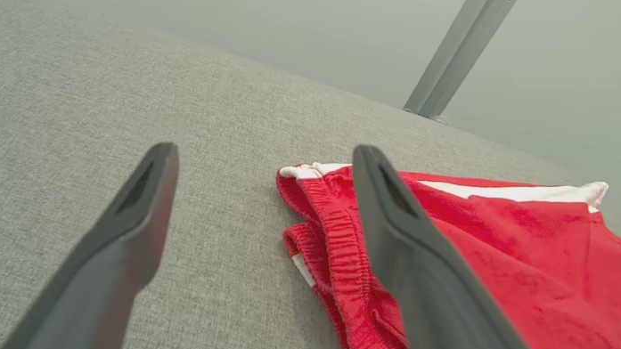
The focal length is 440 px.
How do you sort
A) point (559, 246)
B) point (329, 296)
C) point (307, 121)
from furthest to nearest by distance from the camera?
point (307, 121) > point (559, 246) > point (329, 296)

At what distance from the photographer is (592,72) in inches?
30.15

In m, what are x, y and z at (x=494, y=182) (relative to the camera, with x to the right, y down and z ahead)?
(0.137, 0.005, 0.350)

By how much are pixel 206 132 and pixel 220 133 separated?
11 millimetres

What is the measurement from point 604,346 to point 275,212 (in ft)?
0.63

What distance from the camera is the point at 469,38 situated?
731mm

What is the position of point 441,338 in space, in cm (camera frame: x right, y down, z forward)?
(2.0, 2.5, 7.2)

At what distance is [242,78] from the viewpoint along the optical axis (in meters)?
0.40

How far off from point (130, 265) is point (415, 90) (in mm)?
761

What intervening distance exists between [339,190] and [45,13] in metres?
0.33

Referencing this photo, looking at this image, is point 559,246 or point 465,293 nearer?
point 465,293

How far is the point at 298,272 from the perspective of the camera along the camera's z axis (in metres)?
0.25

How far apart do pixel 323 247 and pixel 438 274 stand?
0.17 metres

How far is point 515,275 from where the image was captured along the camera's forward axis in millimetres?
270

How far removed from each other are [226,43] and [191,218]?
55.0cm

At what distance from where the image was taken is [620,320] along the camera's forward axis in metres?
0.30

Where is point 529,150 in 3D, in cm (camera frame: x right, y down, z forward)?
(40.2, -4.6, 86.3)

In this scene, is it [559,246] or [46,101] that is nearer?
[46,101]

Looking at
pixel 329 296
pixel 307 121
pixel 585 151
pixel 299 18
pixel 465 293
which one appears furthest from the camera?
pixel 585 151

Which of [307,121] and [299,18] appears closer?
[307,121]

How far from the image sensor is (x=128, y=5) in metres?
0.69

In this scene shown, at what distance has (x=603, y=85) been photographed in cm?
78.0

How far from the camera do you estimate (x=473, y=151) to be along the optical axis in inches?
17.96
